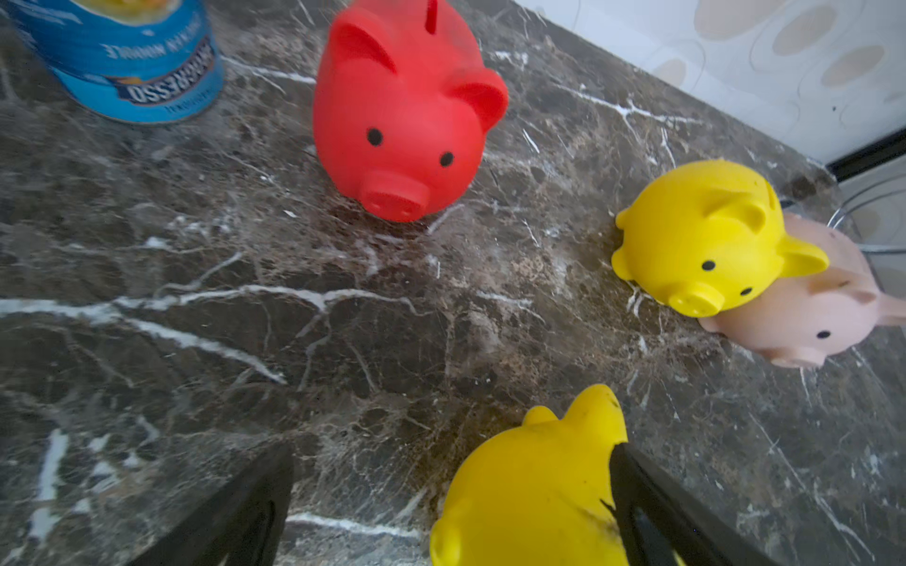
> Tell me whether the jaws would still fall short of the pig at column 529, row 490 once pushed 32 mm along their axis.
no
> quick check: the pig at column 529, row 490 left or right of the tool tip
right
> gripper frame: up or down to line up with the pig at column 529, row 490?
down
